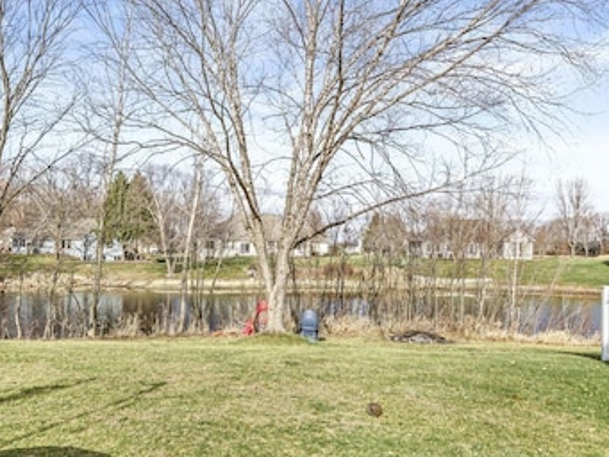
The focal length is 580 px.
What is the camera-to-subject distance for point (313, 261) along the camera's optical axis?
20.3 m

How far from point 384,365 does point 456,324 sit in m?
8.74

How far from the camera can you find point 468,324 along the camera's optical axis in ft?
49.6

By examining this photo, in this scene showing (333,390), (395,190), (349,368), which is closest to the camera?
(333,390)

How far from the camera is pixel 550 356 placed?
8606mm

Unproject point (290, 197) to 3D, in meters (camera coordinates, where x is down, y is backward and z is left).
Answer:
(-0.56, -10.65, 0.29)

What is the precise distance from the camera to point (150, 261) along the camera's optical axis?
41002 mm

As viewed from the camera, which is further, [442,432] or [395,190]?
[395,190]

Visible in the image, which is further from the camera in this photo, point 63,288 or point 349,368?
point 63,288

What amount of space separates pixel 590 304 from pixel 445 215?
10809mm

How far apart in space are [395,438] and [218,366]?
290cm

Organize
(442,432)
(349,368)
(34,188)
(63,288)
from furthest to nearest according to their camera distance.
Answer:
(63,288), (34,188), (349,368), (442,432)

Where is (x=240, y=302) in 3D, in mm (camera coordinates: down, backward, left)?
(2613, -19917, 2287)

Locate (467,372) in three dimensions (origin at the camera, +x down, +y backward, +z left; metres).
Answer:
(1.64, -6.66, -1.82)

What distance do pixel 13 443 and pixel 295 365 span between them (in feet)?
12.1

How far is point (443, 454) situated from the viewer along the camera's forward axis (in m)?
3.88

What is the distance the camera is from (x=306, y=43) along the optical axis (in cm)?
1043

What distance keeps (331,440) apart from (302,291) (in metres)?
14.2

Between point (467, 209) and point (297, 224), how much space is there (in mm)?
6258

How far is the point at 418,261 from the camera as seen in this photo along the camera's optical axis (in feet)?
57.6

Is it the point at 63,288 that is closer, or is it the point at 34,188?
the point at 34,188

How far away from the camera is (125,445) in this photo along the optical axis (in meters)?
3.72

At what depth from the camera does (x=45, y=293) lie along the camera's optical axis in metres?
23.1
